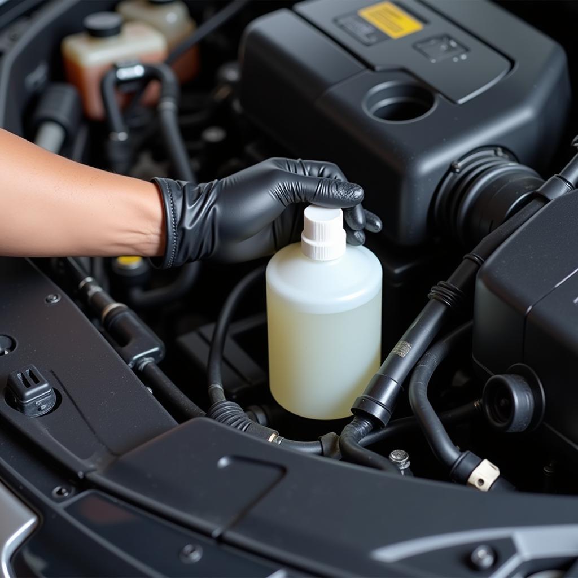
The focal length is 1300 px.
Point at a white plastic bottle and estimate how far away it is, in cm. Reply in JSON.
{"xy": [323, 319], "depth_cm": 109.6}
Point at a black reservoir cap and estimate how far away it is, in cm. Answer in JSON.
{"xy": [103, 24], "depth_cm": 151.6}
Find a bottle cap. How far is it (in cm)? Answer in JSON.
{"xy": [323, 233], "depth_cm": 109.4}
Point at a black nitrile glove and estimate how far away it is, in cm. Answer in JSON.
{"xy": [255, 210], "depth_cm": 114.7}
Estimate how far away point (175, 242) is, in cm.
115.2
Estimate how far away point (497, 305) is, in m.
0.993
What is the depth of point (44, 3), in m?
1.563
